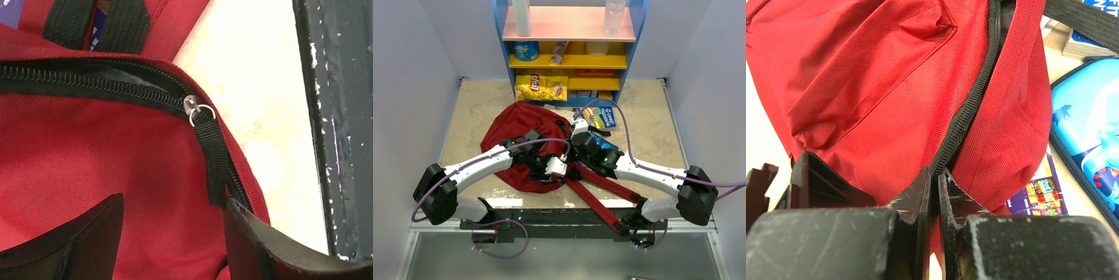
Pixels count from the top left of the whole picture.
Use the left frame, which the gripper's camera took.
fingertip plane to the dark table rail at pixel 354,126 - 7.7 cm
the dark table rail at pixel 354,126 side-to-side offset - right by 13.8 cm
